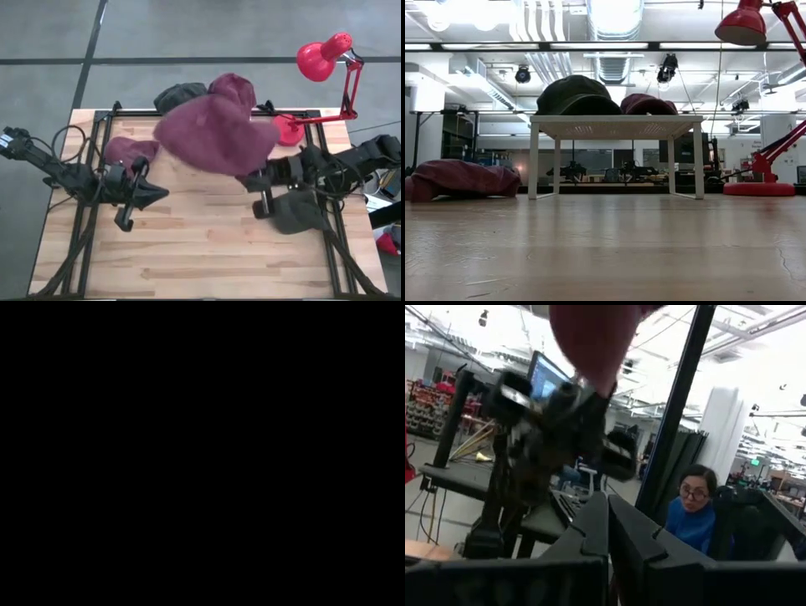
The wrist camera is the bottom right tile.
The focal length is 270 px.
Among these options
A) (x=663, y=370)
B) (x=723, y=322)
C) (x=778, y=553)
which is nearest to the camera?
(x=778, y=553)

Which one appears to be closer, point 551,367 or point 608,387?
point 608,387

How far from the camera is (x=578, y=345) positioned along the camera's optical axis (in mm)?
187

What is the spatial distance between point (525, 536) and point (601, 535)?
99.1 centimetres

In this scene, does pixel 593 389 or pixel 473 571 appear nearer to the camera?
pixel 473 571

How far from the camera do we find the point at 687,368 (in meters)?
0.650

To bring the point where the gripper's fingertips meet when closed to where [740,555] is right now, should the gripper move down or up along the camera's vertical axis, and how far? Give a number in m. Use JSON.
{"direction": "down", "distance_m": 0.468}

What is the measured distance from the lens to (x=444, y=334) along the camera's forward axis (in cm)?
458.3

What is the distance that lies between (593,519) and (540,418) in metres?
0.206

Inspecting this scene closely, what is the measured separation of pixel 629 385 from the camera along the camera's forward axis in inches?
194.52

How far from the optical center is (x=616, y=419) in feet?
16.678

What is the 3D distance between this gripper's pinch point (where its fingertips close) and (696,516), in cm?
133.8

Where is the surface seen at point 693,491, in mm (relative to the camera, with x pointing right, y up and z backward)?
(428, -178, -1353)

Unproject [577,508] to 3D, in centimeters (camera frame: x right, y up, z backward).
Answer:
(-12.9, -24.2, -122.8)

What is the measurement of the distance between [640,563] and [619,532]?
2.0cm

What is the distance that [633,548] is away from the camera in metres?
0.069

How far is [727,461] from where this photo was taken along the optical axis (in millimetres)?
4329

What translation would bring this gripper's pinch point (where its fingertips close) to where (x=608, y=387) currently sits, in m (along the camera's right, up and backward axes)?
(0.000, 0.079, -0.126)

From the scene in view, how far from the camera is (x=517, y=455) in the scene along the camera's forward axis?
0.322 m

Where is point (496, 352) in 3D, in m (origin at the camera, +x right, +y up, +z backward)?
(-1.937, 1.832, -4.666)

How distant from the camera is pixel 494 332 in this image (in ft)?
15.011

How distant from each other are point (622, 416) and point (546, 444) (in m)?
4.840

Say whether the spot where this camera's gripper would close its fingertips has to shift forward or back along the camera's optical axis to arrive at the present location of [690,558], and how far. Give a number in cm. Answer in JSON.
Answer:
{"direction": "back", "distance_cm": 5.0}

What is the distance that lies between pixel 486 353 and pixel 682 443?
3.793 meters

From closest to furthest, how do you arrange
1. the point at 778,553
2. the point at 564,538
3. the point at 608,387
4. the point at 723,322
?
the point at 564,538 → the point at 608,387 → the point at 778,553 → the point at 723,322

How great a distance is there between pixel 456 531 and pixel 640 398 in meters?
3.639

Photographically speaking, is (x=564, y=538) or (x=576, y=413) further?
(x=576, y=413)
